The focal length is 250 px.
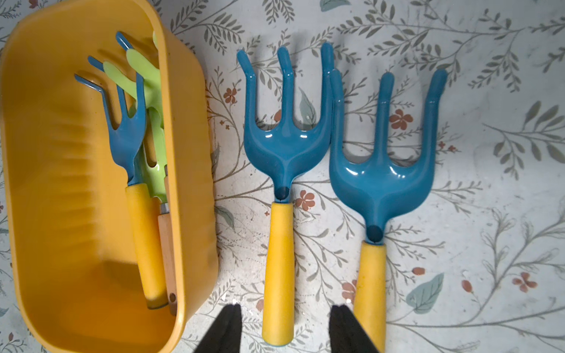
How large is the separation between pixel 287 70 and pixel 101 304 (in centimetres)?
26.0

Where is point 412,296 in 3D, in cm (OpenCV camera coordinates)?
(9.8, 8.4, 18.4)

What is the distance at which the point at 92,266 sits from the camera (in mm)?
261

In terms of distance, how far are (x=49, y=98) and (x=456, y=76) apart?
1.128 ft

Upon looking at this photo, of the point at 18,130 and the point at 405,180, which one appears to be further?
the point at 18,130

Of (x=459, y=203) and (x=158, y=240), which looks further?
(x=158, y=240)

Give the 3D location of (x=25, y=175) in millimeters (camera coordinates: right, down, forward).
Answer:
(-220, -1, 219)

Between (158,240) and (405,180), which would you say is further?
(158,240)

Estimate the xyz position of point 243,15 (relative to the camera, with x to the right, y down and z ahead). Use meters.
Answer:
(-0.034, -0.131, 0.218)

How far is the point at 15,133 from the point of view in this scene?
0.704ft

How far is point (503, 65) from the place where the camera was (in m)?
0.16

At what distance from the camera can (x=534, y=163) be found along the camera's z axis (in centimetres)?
15.9

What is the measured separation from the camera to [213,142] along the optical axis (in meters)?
0.23

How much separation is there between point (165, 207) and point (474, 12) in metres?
0.27

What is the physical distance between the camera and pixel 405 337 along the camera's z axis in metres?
0.19

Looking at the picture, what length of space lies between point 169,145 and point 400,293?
193 mm

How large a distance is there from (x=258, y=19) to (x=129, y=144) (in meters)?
0.15

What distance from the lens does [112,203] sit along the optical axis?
265 millimetres

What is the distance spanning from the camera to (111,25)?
0.666 feet

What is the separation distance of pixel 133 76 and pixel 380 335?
0.29 m

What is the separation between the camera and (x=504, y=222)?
165 mm
